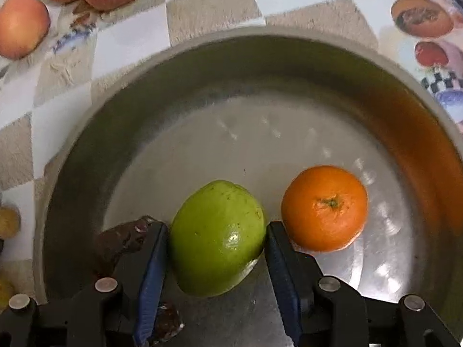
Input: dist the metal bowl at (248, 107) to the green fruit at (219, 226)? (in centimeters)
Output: 8.0cm.
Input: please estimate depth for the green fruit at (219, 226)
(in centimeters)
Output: 10.5cm.
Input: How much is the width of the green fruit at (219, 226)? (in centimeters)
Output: 3.7cm.
